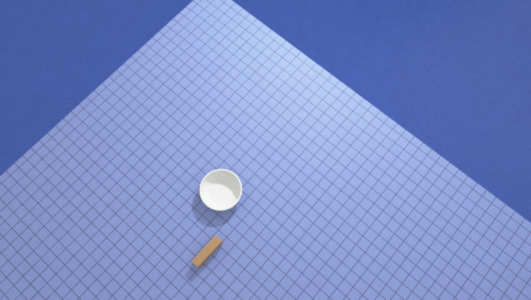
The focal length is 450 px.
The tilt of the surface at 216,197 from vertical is 90 deg.
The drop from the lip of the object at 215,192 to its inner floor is 2.5 cm.
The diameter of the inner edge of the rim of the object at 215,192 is 8.3 cm.
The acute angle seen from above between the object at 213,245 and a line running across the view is 48 deg.
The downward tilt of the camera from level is 71 deg.
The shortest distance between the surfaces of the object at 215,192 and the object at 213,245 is 4.9 cm.
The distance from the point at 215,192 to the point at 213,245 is 11.4 cm.
